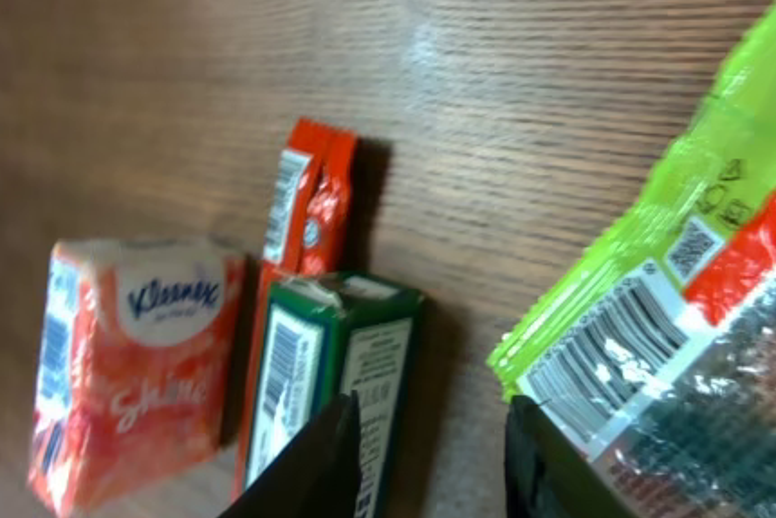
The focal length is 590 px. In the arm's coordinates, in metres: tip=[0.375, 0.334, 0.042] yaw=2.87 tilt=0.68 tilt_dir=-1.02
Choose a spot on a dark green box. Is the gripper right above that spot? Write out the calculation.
Dark green box: pixel (347, 314)
Where the gripper would land: (511, 376)
Offset right in the image ≈ -0.036 m
Offset up in the image ≈ 0.011 m
Image right, in the arm's axes = (cos(yaw), sin(yaw)) = (cos(2.87), sin(2.87)) = (-0.963, 0.268)
Image up, in the arm's axes = (-sin(yaw), cos(yaw)) = (-0.268, -0.963)
Move = offset right * image right + offset up * image up = -0.036 * (-0.963, 0.268) + 0.011 * (-0.268, -0.963) = (0.032, -0.020) m
Goal = tip + move = (0.375, 0.334) + (0.032, -0.020) = (0.407, 0.314) m
Distance to move = sqrt(0.032^2 + (-0.020)^2) = 0.038 m
Lined up (within 0.02 m)? 0.038 >= 0.02, so no
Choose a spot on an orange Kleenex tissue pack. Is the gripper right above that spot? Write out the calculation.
Orange Kleenex tissue pack: pixel (141, 309)
Where the gripper would land: (511, 376)
Offset right in the image ≈ -0.101 m
Offset up in the image ≈ 0.008 m
Image right, in the arm's axes = (cos(yaw), sin(yaw)) = (cos(2.87), sin(2.87)) = (-0.963, 0.268)
Image up, in the arm's axes = (-sin(yaw), cos(yaw)) = (-0.268, -0.963)
Move = offset right * image right + offset up * image up = -0.101 * (-0.963, 0.268) + 0.008 * (-0.268, -0.963) = (0.095, -0.035) m
Goal = tip + move = (0.375, 0.334) + (0.095, -0.035) = (0.470, 0.299) m
Distance to move = sqrt(0.095^2 + (-0.035)^2) = 0.101 m
Lined up (within 0.02 m)? 0.101 >= 0.02, so no
